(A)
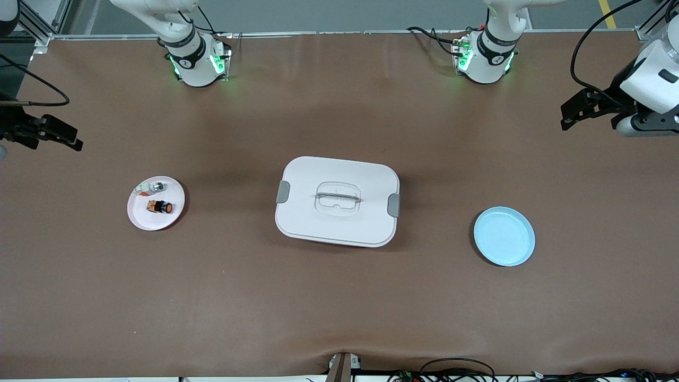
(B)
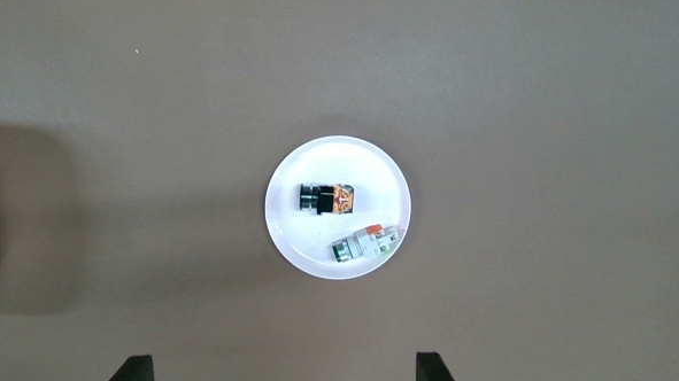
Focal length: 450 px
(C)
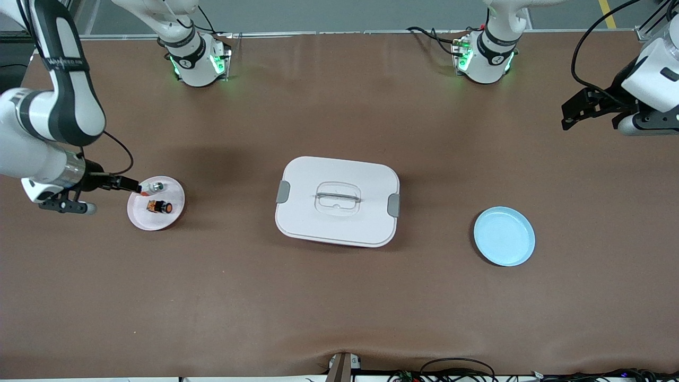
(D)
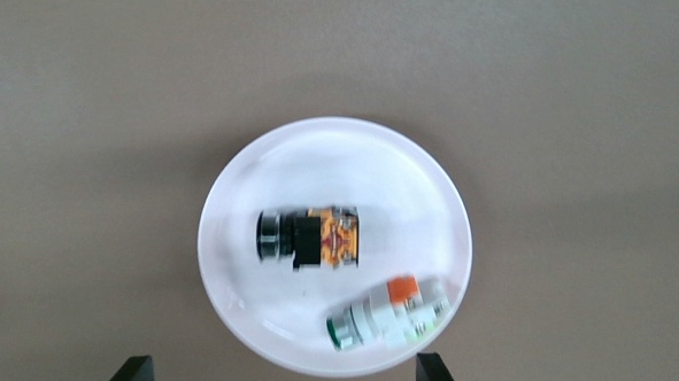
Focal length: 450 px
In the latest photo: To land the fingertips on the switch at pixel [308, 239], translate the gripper 0 inches to the right, 1 inch up and 5 inches forward.
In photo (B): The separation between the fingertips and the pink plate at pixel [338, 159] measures 17 inches.
